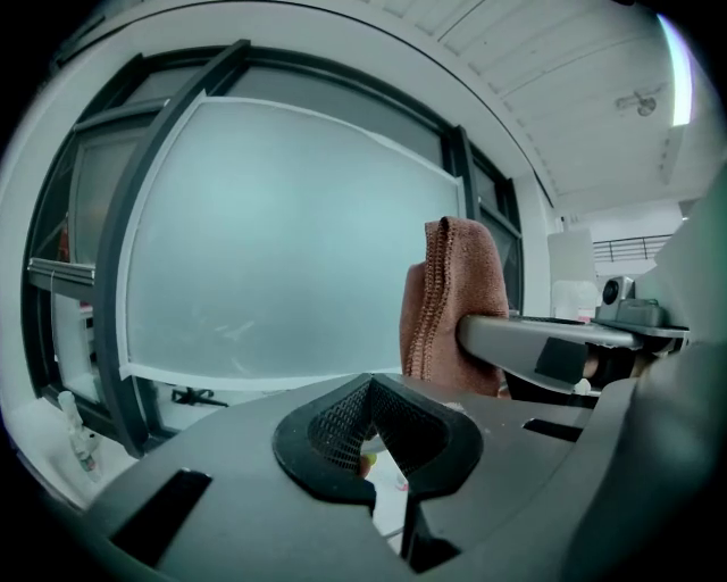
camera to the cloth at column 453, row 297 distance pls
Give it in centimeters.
about 9.9 centimeters
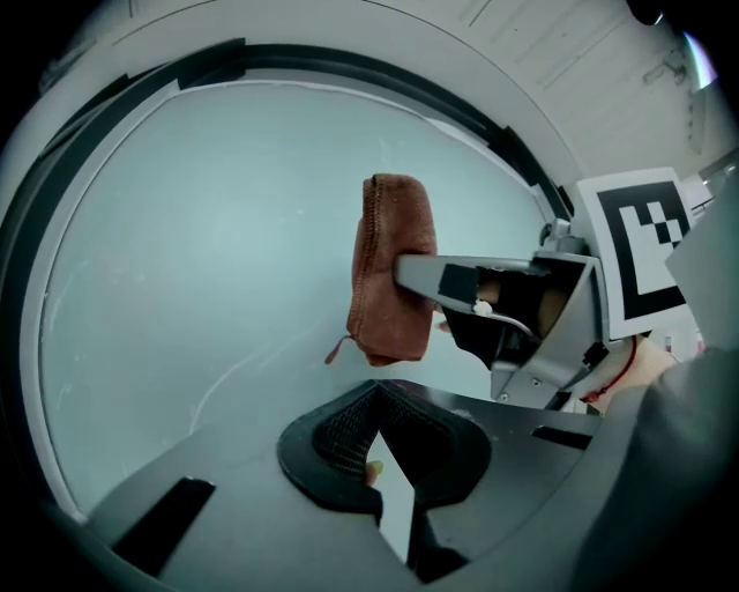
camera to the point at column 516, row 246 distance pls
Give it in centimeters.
about 38.6 centimeters
